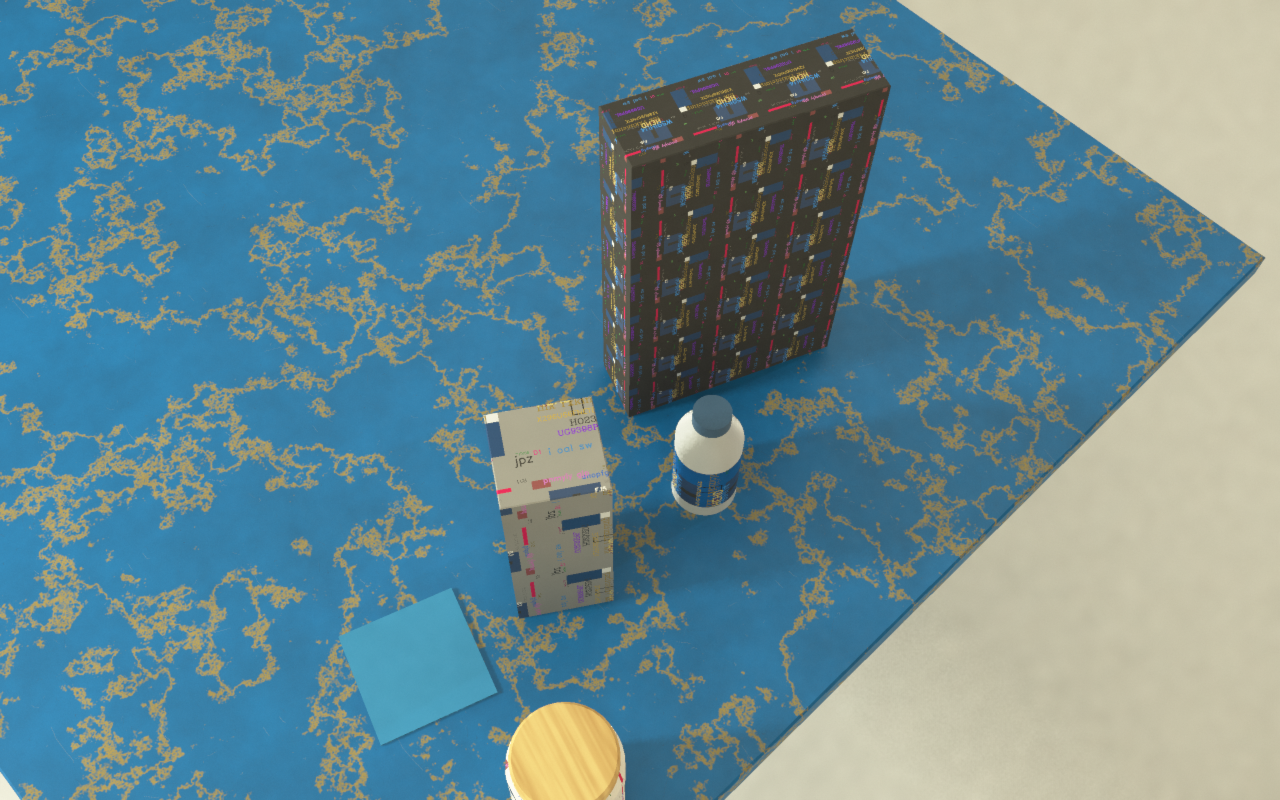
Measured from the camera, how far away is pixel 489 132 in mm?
1309

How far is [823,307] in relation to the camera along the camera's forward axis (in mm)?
1129

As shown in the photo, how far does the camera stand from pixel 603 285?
107.1 centimetres

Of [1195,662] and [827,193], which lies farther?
[1195,662]

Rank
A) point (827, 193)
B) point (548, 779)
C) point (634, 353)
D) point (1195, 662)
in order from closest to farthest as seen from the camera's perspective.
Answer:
point (548, 779) → point (827, 193) → point (634, 353) → point (1195, 662)

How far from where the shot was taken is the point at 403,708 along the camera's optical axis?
1024 mm

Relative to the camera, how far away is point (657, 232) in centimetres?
94.3

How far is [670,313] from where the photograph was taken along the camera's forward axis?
1.039 m

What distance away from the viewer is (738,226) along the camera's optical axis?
97.7cm

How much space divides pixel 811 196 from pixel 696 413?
0.588ft

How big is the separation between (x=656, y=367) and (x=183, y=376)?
0.410 metres

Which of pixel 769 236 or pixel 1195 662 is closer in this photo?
pixel 769 236

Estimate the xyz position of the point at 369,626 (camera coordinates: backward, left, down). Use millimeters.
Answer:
(-1056, 209, 175)

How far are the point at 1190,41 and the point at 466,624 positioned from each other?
1817mm

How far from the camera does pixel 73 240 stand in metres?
1.239

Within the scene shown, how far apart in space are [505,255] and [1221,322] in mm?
1259

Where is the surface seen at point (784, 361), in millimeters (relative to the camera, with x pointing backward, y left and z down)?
(-1182, -125, -33)
